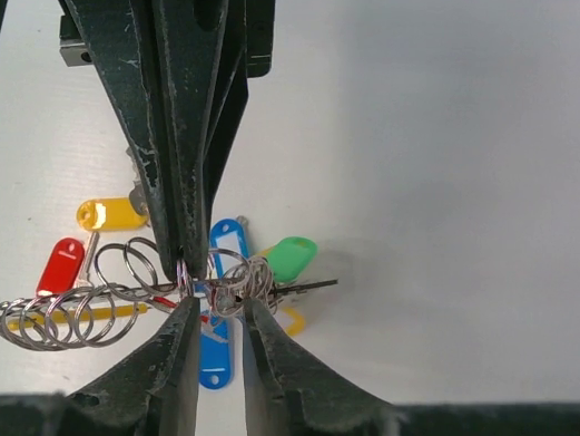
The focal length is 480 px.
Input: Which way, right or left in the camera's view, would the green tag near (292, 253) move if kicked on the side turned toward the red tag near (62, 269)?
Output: right
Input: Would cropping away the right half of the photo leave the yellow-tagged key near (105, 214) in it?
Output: yes
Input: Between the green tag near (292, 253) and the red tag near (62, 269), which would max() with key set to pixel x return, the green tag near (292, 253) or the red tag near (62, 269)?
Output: the green tag
